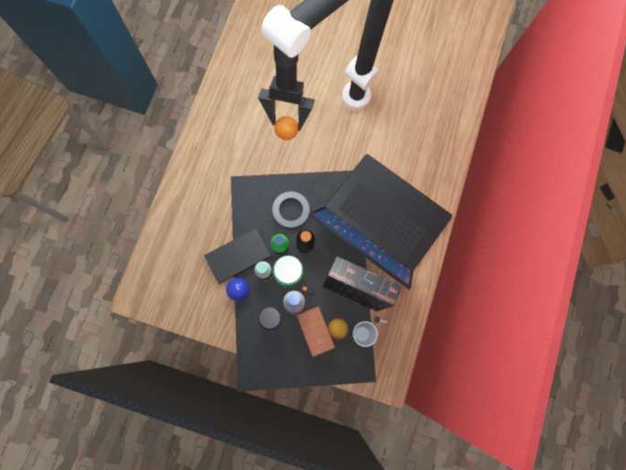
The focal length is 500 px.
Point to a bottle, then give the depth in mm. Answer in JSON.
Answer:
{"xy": [305, 241], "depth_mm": 1451}

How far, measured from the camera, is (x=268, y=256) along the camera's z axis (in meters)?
1.542

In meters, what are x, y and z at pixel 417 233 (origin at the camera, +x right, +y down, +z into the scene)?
(0.332, -0.004, 1.584)

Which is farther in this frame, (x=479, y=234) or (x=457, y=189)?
(x=479, y=234)

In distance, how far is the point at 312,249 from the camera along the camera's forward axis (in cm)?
156.5

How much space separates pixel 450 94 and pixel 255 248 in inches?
33.04

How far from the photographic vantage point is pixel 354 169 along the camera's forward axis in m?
1.620

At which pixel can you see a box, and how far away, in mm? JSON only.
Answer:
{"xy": [315, 331], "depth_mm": 1442}

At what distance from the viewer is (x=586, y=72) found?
130.5 cm

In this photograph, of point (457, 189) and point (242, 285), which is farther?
point (457, 189)

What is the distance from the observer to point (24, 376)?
2155 mm

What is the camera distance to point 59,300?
2.224 metres

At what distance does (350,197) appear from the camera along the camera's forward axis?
62.97 inches

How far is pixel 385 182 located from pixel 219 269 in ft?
1.943

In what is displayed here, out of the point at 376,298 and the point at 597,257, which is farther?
the point at 597,257

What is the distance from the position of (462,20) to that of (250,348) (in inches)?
52.35

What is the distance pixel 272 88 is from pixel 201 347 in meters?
1.386

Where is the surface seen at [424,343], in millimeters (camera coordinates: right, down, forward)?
(455, 444, 2050)

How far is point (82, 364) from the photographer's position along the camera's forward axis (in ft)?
7.129
